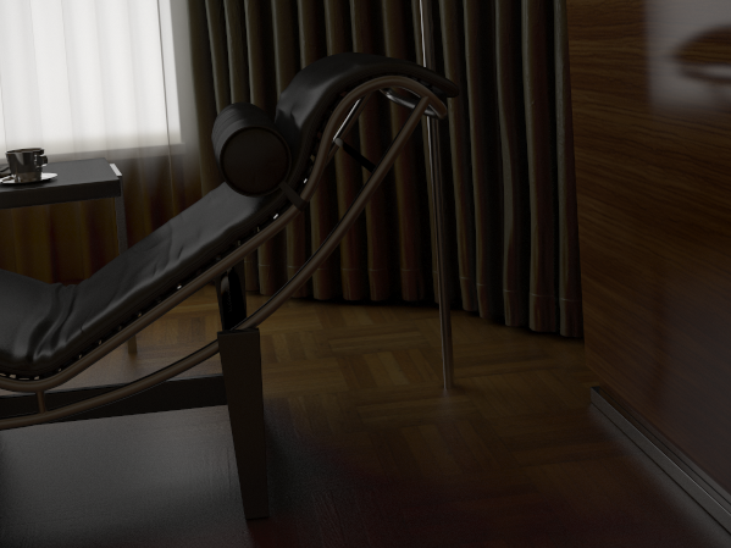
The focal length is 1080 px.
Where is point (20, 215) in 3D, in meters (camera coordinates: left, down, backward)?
(1.17, -0.19, -3.61)

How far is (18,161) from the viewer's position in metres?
2.65

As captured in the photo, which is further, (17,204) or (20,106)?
(20,106)

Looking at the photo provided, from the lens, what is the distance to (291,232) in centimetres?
336

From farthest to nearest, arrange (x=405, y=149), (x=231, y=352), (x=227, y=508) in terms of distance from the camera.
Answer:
(x=405, y=149)
(x=227, y=508)
(x=231, y=352)

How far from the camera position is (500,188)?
3.01 m

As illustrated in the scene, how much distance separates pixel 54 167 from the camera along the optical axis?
2.94m

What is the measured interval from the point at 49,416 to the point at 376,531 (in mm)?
602

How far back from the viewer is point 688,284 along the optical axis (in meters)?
1.86

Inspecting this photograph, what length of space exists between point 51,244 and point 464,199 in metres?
1.48

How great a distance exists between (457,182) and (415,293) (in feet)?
1.30

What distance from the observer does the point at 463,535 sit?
6.28 ft

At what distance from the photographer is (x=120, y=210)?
2918mm

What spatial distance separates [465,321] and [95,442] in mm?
1152

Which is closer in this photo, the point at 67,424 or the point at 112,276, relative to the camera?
the point at 112,276

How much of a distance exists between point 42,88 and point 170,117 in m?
0.45

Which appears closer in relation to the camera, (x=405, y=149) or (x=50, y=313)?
(x=50, y=313)

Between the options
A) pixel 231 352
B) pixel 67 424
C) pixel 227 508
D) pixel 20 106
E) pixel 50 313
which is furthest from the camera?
pixel 20 106

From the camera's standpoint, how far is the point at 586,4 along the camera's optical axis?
2140 millimetres

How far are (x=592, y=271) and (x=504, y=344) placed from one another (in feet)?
2.03

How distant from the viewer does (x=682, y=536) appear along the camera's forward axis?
1.87 metres

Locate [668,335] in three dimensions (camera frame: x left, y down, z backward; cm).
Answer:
(-53, 10, -198)

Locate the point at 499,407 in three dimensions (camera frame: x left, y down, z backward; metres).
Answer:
(-0.29, 0.29, -2.47)
